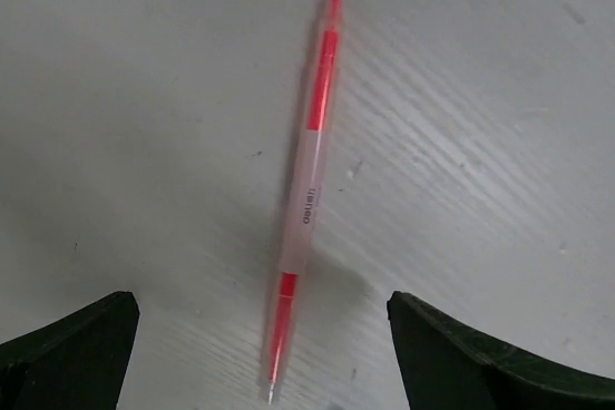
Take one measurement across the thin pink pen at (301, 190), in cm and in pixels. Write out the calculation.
Real span: about 1.0 cm
Endpoints: (291, 189), (320, 194)
Span in the image = sqrt((320 - 291)^2 + (194 - 189)^2) = 29 px
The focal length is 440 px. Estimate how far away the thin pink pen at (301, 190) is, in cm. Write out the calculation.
Distance from the camera = focal length * real span / span in the image = 440 * 1.0 / 29 = 15.2 cm
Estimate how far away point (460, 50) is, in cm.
14.2
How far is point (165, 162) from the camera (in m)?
0.144
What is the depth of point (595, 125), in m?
0.153
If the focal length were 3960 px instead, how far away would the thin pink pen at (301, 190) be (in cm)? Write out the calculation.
Distance from the camera = focal length * real span / span in the image = 3960 * 1.0 / 29 = 136.6 cm
